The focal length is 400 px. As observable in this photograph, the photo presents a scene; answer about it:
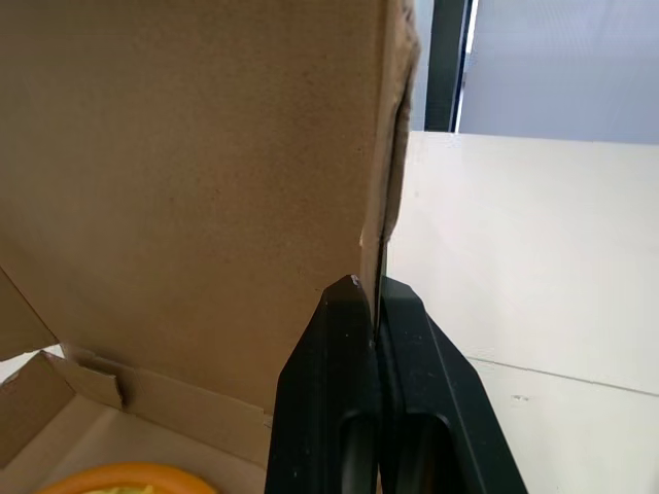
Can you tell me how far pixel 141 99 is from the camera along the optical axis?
11.1cm

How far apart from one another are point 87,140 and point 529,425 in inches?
10.50

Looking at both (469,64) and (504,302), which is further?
(469,64)

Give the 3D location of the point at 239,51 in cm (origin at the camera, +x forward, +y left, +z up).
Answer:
(9.2, 2.1, 4.5)

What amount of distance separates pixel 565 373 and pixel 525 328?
0.040 metres

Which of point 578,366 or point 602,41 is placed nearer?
point 578,366

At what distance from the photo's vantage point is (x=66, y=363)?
23.7cm

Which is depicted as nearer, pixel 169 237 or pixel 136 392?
pixel 169 237

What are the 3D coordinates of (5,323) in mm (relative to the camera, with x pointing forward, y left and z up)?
(222, 182, -42)

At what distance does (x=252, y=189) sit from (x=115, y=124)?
0.155 ft

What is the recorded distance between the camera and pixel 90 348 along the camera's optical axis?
0.237 meters

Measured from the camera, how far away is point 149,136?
0.119 meters

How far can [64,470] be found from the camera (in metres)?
0.227

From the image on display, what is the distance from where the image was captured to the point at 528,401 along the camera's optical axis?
0.251 meters

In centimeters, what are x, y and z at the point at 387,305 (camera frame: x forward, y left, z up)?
(7.7, -1.1, -1.1)

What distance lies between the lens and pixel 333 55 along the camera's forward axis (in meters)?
0.083

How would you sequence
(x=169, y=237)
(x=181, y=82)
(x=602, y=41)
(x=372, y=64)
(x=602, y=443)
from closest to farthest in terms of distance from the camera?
(x=372, y=64) < (x=181, y=82) < (x=169, y=237) < (x=602, y=443) < (x=602, y=41)

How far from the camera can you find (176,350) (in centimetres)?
19.2

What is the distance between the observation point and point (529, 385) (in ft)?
0.852

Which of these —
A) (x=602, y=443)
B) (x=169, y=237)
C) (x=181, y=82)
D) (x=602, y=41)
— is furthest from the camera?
(x=602, y=41)

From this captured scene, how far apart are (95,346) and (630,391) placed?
32.8 cm

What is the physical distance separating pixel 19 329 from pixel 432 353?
25.4 centimetres

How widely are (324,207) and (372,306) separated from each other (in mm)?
40
